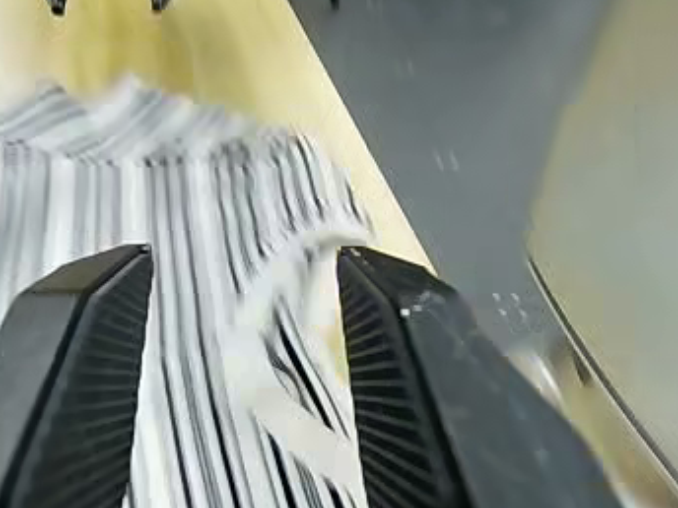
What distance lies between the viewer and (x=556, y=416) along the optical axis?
65 mm

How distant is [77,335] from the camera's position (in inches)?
2.59

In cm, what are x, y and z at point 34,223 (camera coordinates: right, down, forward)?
(-14.6, -1.5, 27.0)

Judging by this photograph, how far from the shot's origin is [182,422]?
0.745 ft

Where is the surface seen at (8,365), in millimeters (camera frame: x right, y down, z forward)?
(-36, 12, 61)

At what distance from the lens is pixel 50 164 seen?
0.978ft

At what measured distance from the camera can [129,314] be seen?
0.09 meters

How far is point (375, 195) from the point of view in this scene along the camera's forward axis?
0.34 meters

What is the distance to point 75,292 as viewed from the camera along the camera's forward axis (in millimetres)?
72

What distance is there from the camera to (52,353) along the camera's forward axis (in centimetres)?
6.3

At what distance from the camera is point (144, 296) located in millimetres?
94
